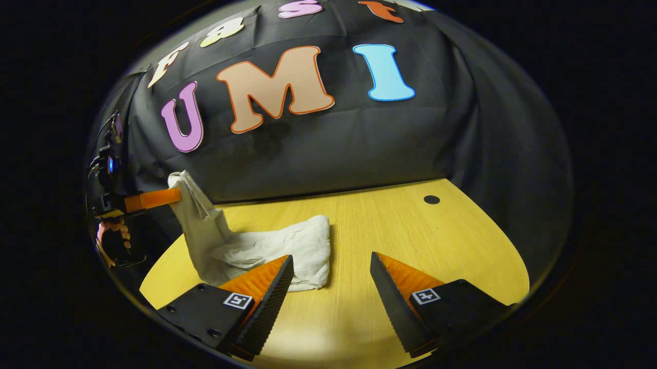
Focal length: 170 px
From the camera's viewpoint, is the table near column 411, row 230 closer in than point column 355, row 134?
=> yes
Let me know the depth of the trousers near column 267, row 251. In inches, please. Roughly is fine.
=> It's roughly 13 inches from the lens.
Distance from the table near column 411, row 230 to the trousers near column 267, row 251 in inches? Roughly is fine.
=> It's about 14 inches.
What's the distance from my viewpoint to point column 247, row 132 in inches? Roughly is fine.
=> Its depth is about 17 inches.
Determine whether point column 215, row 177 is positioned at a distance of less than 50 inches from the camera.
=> yes
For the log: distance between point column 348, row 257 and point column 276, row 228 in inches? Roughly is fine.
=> That's roughly 9 inches.
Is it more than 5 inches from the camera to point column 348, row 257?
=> yes
